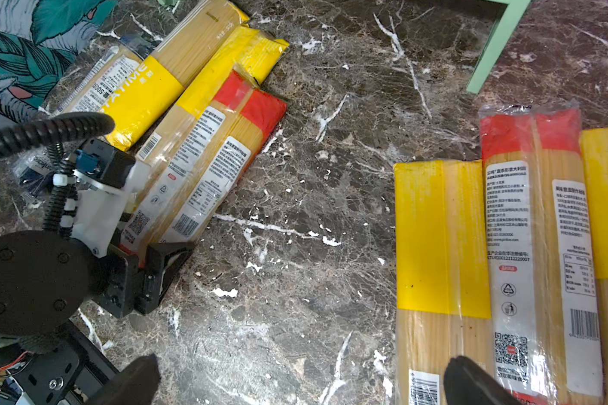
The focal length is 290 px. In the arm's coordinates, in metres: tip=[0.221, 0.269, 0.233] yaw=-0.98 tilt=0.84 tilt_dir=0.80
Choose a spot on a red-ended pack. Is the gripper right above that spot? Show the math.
Red-ended pack: at (212, 163)
Going straight down, the gripper lands at: (346, 333)
Error right in the picture ≈ -0.145 m
Error up in the picture ≈ 0.178 m
Picture right, in the arm's axes = (cos(yaw), sin(yaw)) = (cos(-0.98), sin(-0.98)) = (0.557, -0.830)
Picture up, in the arm's axes = (-sin(yaw), cos(yaw)) = (0.830, 0.557)
Move = error right × picture right + error up × picture up = -0.145 × (0.557, -0.830) + 0.178 × (0.830, 0.557) = (0.067, 0.219) m
Goal = tip + move = (0.221, 0.269) + (0.067, 0.219) = (0.288, 0.488) m
Distance to move = √(0.067² + 0.219²) = 0.229 m
Lined up (within 0.02 m)? 0.229 ≥ 0.02, so no
